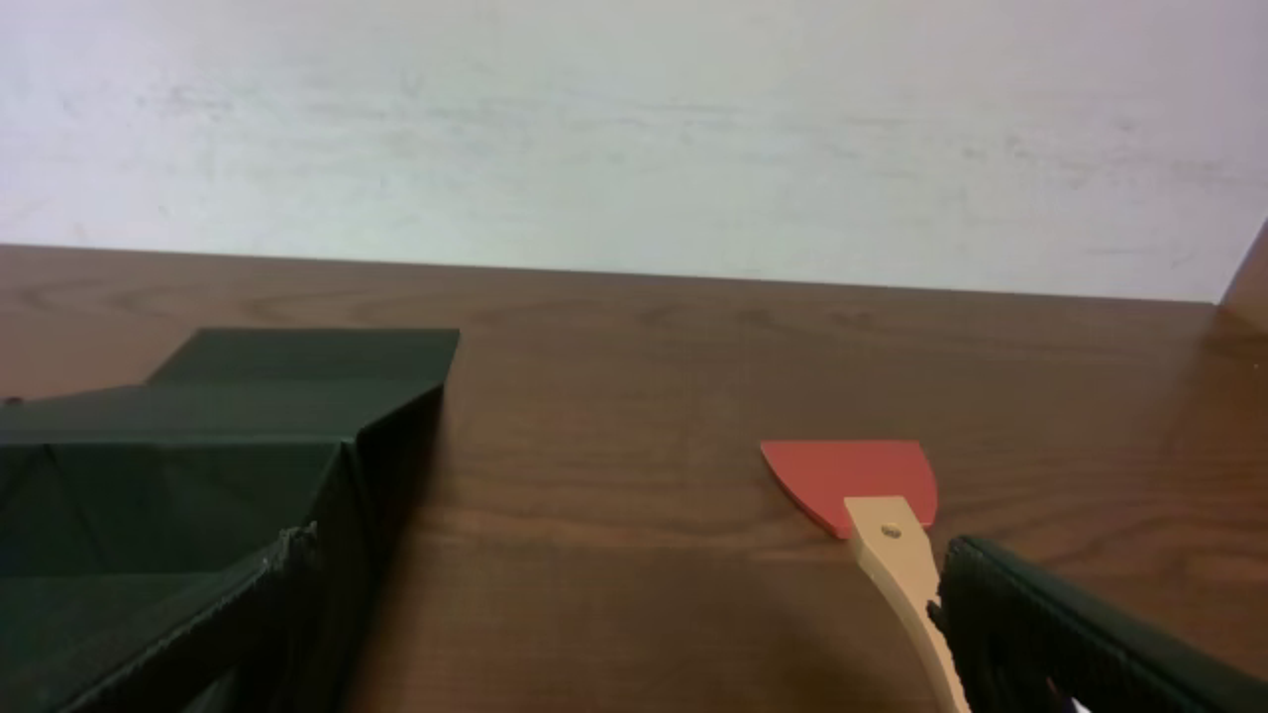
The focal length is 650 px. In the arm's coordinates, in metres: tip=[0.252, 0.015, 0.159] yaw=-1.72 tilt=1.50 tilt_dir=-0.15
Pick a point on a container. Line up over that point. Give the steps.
Container: pixel (218, 456)
Going straight down, the gripper lands: below the picture
Gap right in the picture ≈ -0.168 m
Gap up in the picture ≈ 0.143 m
Picture right, in the arm's axes = (cos(yaw), sin(yaw)) = (cos(-1.72), sin(-1.72)) = (-0.149, -0.989)
Picture up, in the arm's axes = (-sin(yaw), cos(yaw)) = (0.989, -0.149)
Move = gap right × picture right + gap up × picture up = -0.168 × (-0.149, -0.989) + 0.143 × (0.989, -0.149) = (0.166, 0.145) m
Goal = tip + move = (0.252, 0.015) + (0.166, 0.145) = (0.418, 0.160) m
Distance to move = √(0.166² + 0.145²) = 0.220 m
Already lined up (within 0.02 m)? 0.220 ≥ 0.02, so no
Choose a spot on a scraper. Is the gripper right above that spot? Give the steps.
Scraper: pixel (852, 482)
Going straight down, the gripper lands: below the picture
Gap right in the picture ≈ 0.124 m
Gap up in the picture ≈ 0.209 m
Picture right, in the arm's axes = (cos(yaw), sin(yaw)) = (cos(-1.72), sin(-1.72)) = (-0.149, -0.989)
Picture up, in the arm's axes = (-sin(yaw), cos(yaw)) = (0.989, -0.149)
Move = gap right × picture right + gap up × picture up = 0.124 × (-0.149, -0.989) + 0.209 × (0.989, -0.149) = (0.188, -0.154) m
Goal = tip + move = (0.252, 0.015) + (0.188, -0.154) = (0.440, -0.139) m
Distance to move = √(0.188² + (-0.154)²) = 0.243 m
Lined up (within 0.02 m)? 0.243 ≥ 0.02, so no
